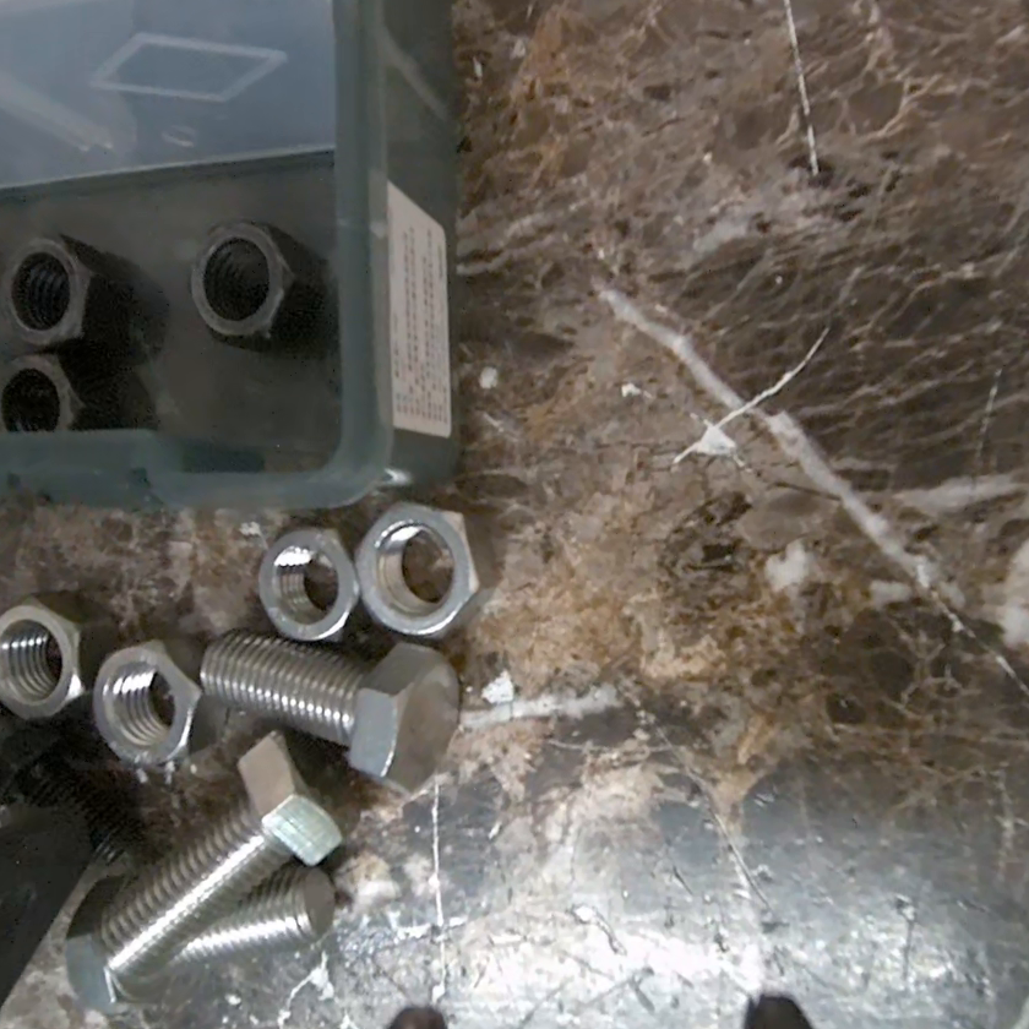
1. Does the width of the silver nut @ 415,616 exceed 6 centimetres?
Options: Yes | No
No
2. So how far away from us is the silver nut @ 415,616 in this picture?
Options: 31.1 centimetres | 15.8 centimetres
15.8 centimetres
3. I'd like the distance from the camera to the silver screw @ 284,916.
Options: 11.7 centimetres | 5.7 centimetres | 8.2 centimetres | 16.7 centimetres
16.7 centimetres
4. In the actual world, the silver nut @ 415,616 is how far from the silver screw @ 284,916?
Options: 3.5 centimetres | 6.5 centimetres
6.5 centimetres
